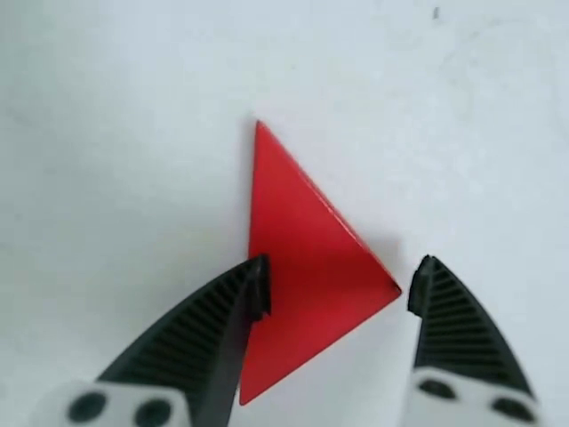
> Could you check if pixel (x=517, y=90) is closer to the camera than 0.17 m? (yes/no)
Yes.
> Report the depth value at pixel (x=486, y=206). [meters] Tell me briefly.
Approximately 0.112 m.
> Distance of the red triangle located at (x=298, y=222) from the lens in meters? Tell me briefly.
It's roughly 0.116 m from the lens.
> Looking at this photo, what's the depth of pixel (x=301, y=124) in meters? Tell me briefly.
The depth is 0.102 m.
> Figure out the depth difference between pixel (x=67, y=119) and the closer pixel (x=116, y=406)
[meters] Tell me briefly.
Roughly 0.028 m.
> Measure the straight-line distance from the red triangle located at (x=298, y=222) to pixel (x=67, y=119). [meters] Tell me briefly.
The distance is about 0.065 m.
> depth of pixel (x=119, y=244)
[meters] Tell me briefly.
Looks like 0.114 m.
